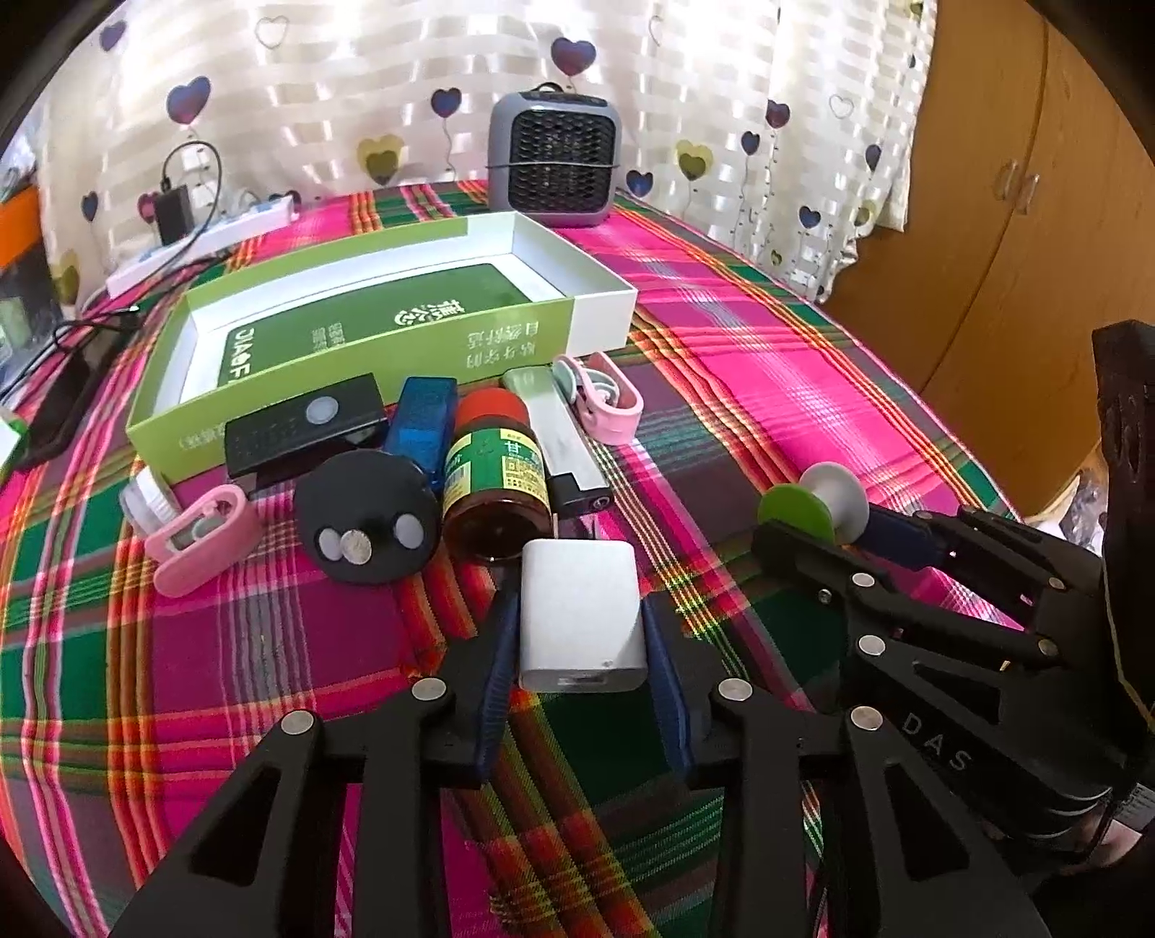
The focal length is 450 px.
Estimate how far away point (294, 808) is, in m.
0.04
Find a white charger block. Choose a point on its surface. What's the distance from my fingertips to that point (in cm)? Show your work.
Where the fingertips would meet: at (575, 606), depth ~ 13.1 cm
White charger block: at (578, 599), depth ~ 11.2 cm
Ahead = object depth - fingertip depth = 11.2 - 13.1 = -1.9 cm
Right of the fingertips ~ 0.1 cm
Down from the fingertips ~ -0.7 cm
Total distance = sqrt(ahead**2 + right**2 + down**2) = sqrt((-1.9)**2 + 0.1**2 + (-0.7)**2) = 2.0 cm
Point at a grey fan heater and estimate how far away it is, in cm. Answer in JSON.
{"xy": [553, 163], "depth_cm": 29.8}
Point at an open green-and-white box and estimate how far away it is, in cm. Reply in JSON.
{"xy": [376, 354], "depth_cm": 15.2}
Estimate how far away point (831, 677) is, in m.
0.12
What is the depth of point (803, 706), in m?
0.11
